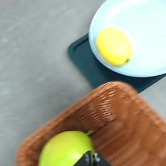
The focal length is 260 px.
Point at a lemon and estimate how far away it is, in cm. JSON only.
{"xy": [113, 46], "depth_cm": 44.1}
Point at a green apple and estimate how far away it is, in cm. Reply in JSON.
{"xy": [60, 155], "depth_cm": 33.3}
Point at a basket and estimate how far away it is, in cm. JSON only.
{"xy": [145, 142], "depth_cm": 39.5}
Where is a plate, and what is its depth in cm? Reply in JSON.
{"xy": [163, 26], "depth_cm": 50.9}
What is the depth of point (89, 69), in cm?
49.1
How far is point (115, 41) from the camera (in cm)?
44.3
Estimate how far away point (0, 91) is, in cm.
50.1
